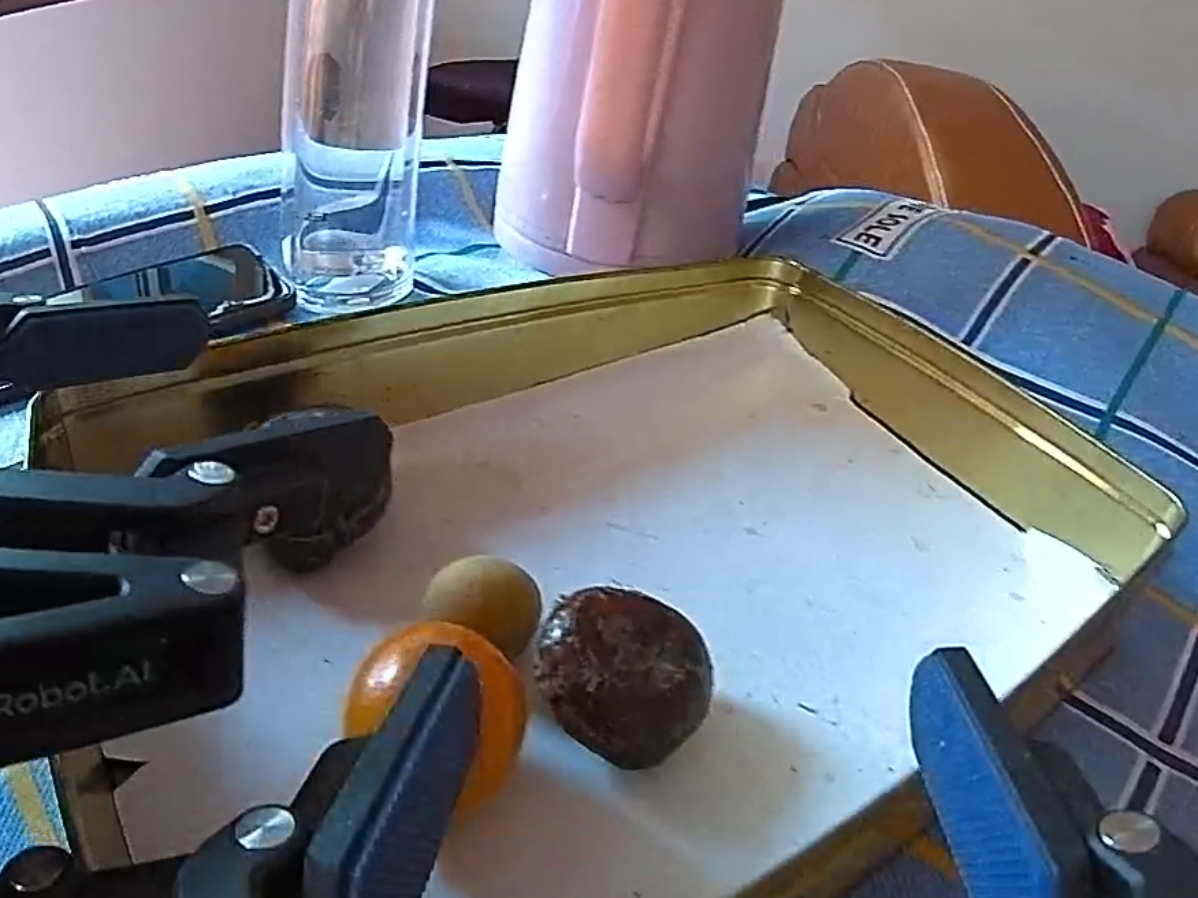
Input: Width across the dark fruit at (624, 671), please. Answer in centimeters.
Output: 4.0 centimeters
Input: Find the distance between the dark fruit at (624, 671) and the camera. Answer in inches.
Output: 6.6 inches
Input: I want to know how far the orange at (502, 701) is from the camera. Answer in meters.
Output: 0.155 meters
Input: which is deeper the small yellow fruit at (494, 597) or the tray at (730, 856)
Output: The small yellow fruit
